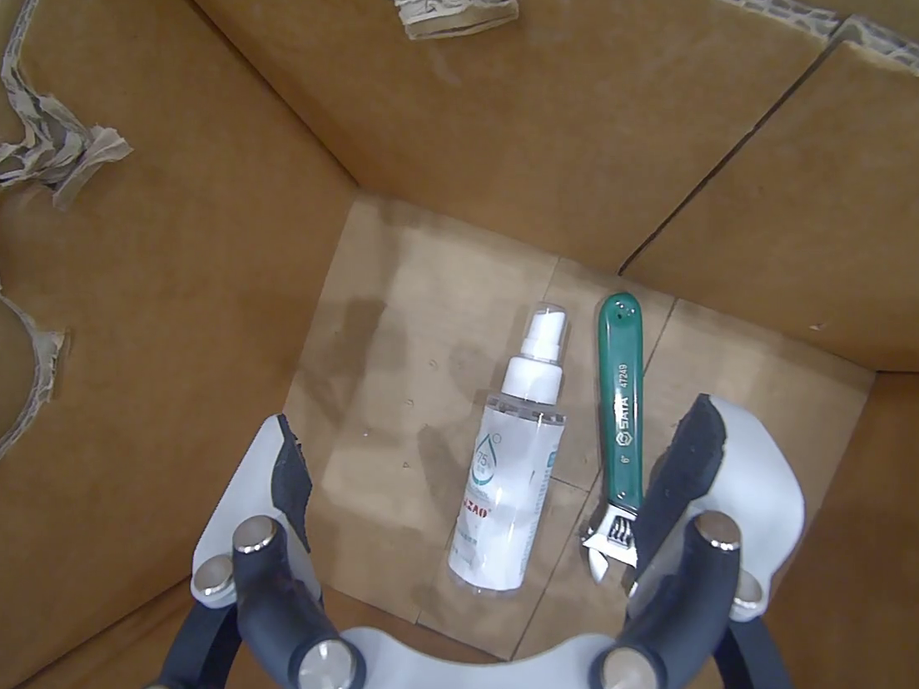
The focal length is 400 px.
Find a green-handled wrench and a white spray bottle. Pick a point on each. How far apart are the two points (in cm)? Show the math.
Green-handled wrench: at (622, 314), depth ≈ 19.4 cm
White spray bottle: at (522, 427), depth ≈ 17.6 cm
Offset across the image ≈ 7.4 cm
Depth offset = 19.4 - 17.6 = 1.8 cm
Straight-line distance = √(offset across the image² + depth offset²) = √(7.4² + 1.8²) = 7.6 cm
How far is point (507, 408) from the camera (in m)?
0.178
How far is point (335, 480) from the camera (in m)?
0.225
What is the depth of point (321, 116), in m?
0.148
